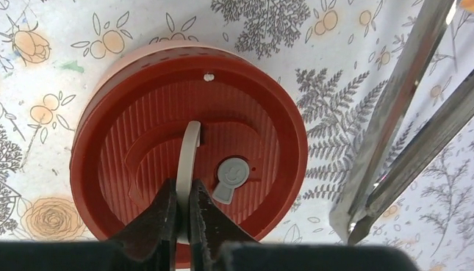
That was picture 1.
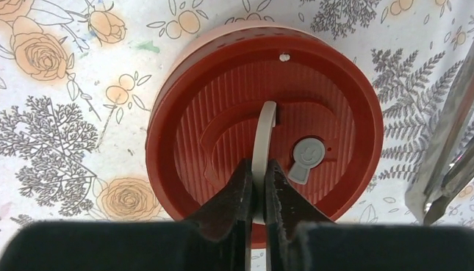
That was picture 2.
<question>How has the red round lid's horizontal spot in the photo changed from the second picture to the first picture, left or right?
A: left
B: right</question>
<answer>A</answer>
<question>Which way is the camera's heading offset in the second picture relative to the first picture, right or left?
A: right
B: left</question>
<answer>B</answer>
